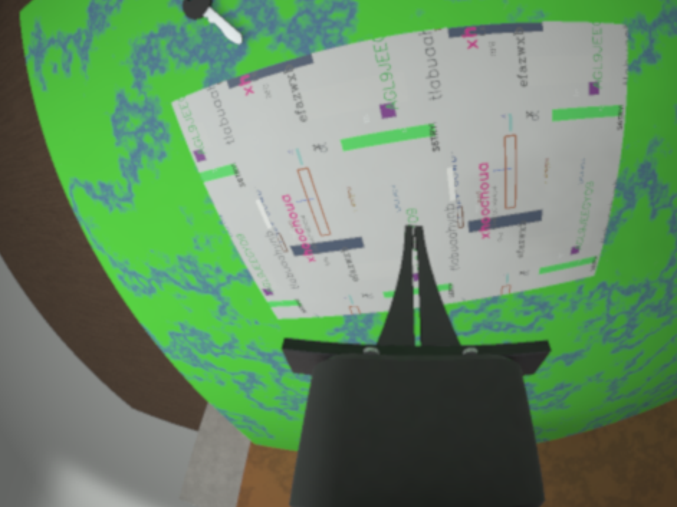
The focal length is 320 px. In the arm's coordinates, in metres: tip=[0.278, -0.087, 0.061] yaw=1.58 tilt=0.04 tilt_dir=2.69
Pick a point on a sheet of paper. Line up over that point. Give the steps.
Sheet of paper: at (418, 152)
Where the gripper would land: (410, 196)
Offset right in the picture ≈ 0.003 m
Offset up in the picture ≈ 0.030 m
Picture right, in the arm's axes = (cos(yaw), sin(yaw)) = (cos(1.58), sin(1.58)) = (-0.009, 1.000)
Picture up, in the arm's axes = (-sin(yaw), cos(yaw)) = (-1.000, -0.009)
Move = offset right × picture right + offset up × picture up = 0.003 × (-0.009, 1.000) + 0.030 × (-1.000, -0.009) = (-0.030, 0.003) m
Target = tip + move = (0.278, -0.087) + (-0.030, 0.003) = (0.248, -0.084) m
Distance to move = √((-0.030)² + 0.003²) = 0.030 m
Lined up to begin with (within 0.02 m)? 0.030 ≥ 0.02, so no
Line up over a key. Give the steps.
Key: at (206, 10)
Where the gripper would land: (410, 196)
Offset right in the picture ≈ -0.121 m
Offset up in the picture ≈ 0.125 m
Picture right, in the arm's axes = (cos(yaw), sin(yaw)) = (cos(1.58), sin(1.58)) = (-0.009, 1.000)
Picture up, in the arm's axes = (-sin(yaw), cos(yaw)) = (-1.000, -0.009)
Move = offset right × picture right + offset up × picture up = -0.121 × (-0.009, 1.000) + 0.125 × (-1.000, -0.009) = (-0.124, -0.122) m
Target = tip + move = (0.278, -0.087) + (-0.124, -0.122) = (0.154, -0.209) m
Distance to move = √((-0.124)² + (-0.122)²) = 0.174 m
Lined up to begin with (within 0.02 m)? 0.174 ≥ 0.02, so no
